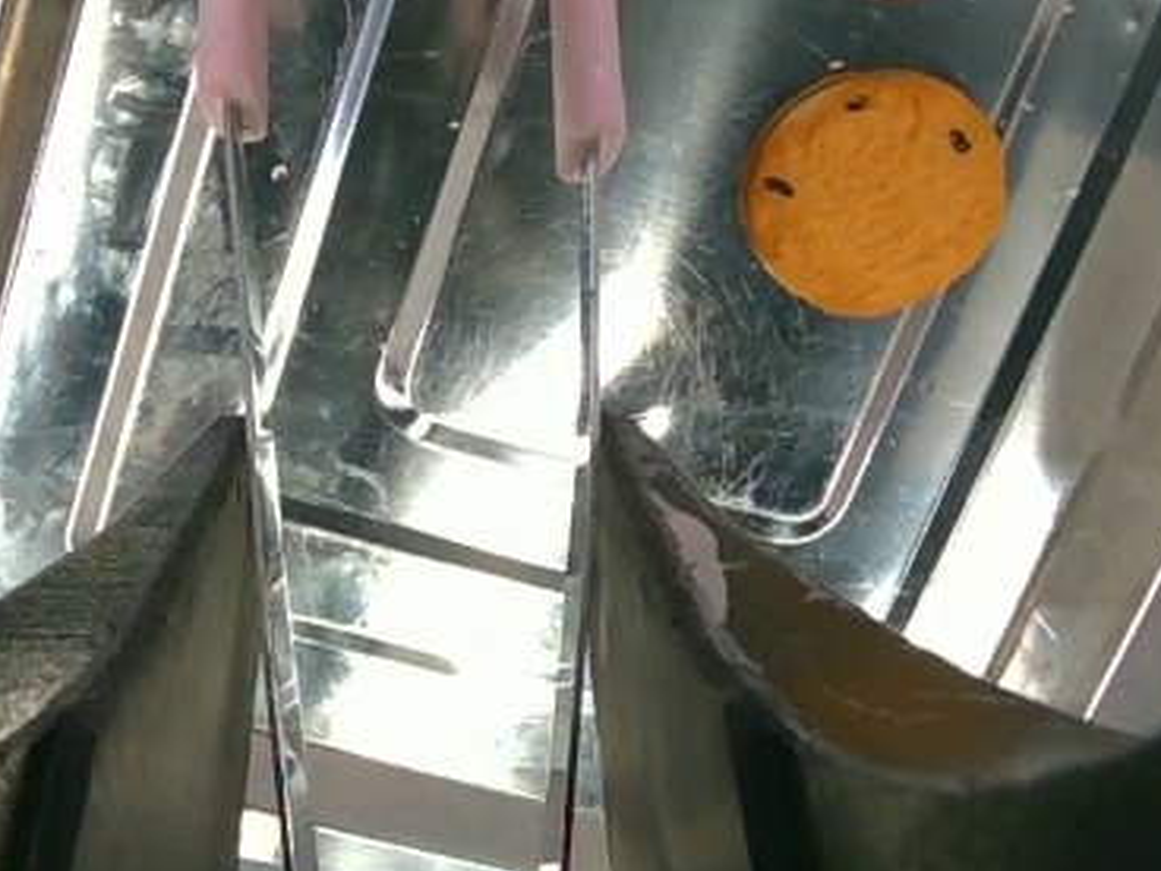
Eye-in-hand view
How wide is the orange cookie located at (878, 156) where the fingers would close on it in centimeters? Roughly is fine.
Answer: 4 cm
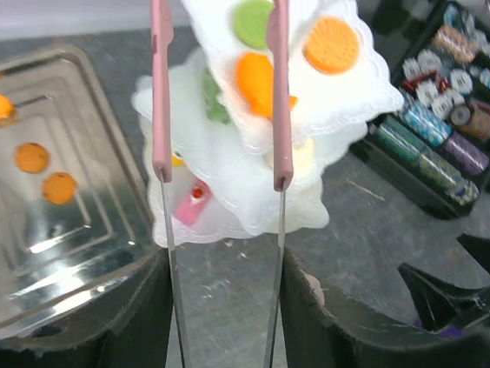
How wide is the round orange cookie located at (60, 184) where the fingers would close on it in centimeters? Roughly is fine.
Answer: 4 cm
